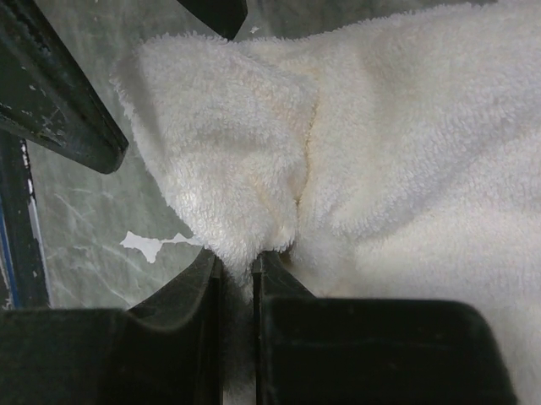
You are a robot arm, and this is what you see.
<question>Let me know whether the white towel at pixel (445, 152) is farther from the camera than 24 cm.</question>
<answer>No.</answer>
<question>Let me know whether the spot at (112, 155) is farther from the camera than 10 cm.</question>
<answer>No.</answer>
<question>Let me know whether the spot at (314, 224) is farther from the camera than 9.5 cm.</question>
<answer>Yes.</answer>
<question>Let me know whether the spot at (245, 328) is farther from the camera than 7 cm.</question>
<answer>Yes.</answer>
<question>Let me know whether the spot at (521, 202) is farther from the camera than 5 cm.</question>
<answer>Yes.</answer>
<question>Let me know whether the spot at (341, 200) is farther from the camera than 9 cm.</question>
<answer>Yes.</answer>
